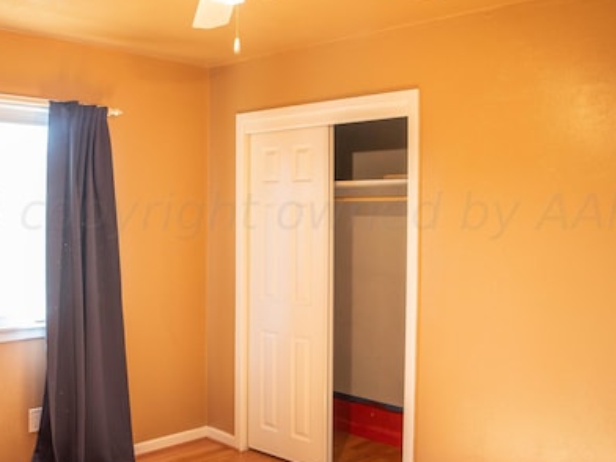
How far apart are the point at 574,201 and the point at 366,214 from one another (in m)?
1.83

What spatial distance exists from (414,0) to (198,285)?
2326mm

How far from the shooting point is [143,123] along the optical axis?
4041mm

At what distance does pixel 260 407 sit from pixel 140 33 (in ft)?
7.89

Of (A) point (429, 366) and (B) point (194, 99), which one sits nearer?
(A) point (429, 366)

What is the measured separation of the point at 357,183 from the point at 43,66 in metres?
2.09

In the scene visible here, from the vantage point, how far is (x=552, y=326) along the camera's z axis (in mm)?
3062

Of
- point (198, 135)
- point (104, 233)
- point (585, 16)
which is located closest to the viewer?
point (585, 16)

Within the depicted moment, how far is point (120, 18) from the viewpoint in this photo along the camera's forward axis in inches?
125

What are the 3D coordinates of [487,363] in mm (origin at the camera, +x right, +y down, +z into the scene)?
(838, 625, 3252)

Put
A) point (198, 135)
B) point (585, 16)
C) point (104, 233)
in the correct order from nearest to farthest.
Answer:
1. point (585, 16)
2. point (104, 233)
3. point (198, 135)

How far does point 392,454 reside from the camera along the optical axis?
435 cm

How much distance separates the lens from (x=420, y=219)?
3.46 meters

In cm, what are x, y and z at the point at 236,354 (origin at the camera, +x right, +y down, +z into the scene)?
(-47, 81, 431)

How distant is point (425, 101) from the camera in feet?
11.2

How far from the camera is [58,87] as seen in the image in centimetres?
362

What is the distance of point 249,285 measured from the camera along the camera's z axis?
4.27 metres

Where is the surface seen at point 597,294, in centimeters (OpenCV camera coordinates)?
(121, 27, 294)

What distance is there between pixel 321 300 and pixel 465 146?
124 centimetres

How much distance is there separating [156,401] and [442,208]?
219 cm

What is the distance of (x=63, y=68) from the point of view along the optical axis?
3.63 metres

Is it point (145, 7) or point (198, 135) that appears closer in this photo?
point (145, 7)
